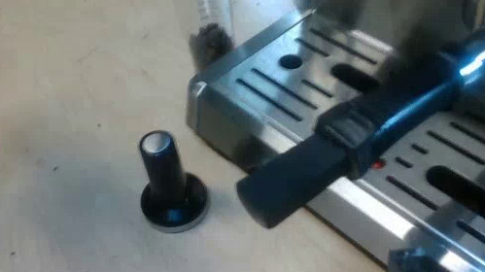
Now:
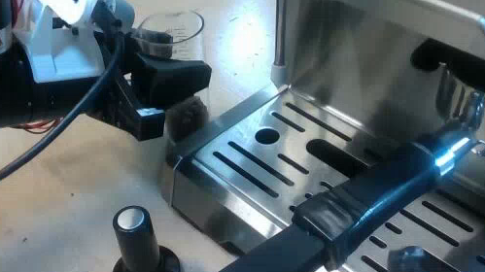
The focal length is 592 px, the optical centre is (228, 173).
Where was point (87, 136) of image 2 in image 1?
[112, 70]
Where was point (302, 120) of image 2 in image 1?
[328, 46]
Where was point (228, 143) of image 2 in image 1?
[251, 70]
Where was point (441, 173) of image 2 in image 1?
[465, 82]
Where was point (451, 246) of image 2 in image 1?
[479, 164]
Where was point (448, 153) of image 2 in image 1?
[473, 61]
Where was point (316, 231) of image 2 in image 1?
[338, 140]
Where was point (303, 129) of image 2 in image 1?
[328, 54]
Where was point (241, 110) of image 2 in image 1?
[264, 36]
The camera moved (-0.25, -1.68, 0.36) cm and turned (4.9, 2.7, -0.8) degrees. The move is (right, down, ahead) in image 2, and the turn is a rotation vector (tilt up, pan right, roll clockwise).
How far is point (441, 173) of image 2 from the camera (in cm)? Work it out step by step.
Match in image 1: (465, 82)
Lens distortion: small
With the camera's turn undone = (465, 82) rotated by (-4.9, -2.7, 0.8) degrees = (432, 137)
Parallax in y = 137 − 173 = -36 px
Pixels from centre = 137 − 173 = -36 px
Depth = (focal length × move down − pixels from centre × move ahead) / parallax = (592 × (-1.68) − (-36) × 0.36) / (-36) = (-994.56 − (-12.96)) / (-36) = -981.6 / (-36) = 27.3 cm
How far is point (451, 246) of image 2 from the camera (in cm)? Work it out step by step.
Match in image 1: (479, 164)
Lens distortion: small
With the camera's turn undone = (479, 164) rotated by (-4.9, -2.7, 0.8) degrees = (447, 218)
Parallax in y = 218 − 246 = -28 px
Pixels from centre = 218 − 173 = 45 px
Depth = (focal length × move down − pixels from centre × move ahead) / parallax = (592 × (-1.68) − 45 × 0.36) / (-28) = (-994.56 − 16.2) / (-28) = -1010.76 / (-28) = 36.1 cm
